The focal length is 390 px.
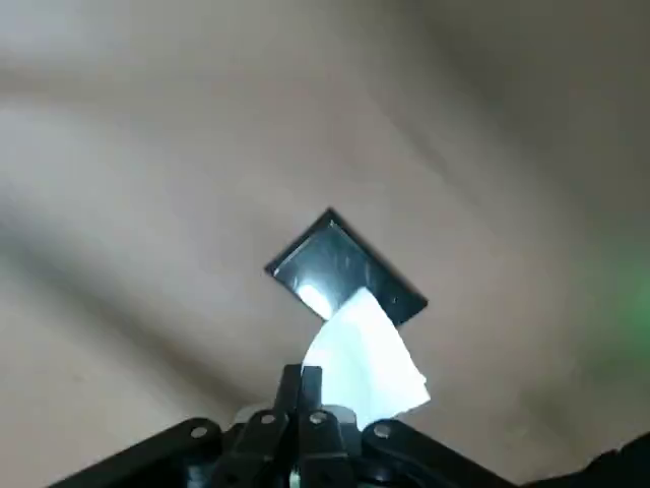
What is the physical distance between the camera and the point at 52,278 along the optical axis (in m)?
0.59

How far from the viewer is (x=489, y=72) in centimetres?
45.0

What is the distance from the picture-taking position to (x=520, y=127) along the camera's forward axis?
47.5 cm

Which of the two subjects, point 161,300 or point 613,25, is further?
point 161,300

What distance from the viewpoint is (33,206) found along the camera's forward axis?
0.54 m

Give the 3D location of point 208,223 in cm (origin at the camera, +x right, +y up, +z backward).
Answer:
(-16.2, 3.1, -54.3)

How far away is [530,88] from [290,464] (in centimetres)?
49.0

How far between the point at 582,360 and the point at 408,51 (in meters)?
0.55

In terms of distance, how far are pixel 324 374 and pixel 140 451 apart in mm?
93

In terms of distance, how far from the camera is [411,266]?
563mm

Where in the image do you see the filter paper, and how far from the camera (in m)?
(365,356), 0.177 m

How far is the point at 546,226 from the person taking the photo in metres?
0.53

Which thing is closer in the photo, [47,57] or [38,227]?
[47,57]

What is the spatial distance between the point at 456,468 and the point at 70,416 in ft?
2.78

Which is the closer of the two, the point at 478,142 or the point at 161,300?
the point at 478,142

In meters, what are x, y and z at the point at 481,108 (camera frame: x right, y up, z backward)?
(0.186, 0.164, -0.467)

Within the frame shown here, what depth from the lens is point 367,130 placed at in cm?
48.3

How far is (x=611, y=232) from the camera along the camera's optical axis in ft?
1.74
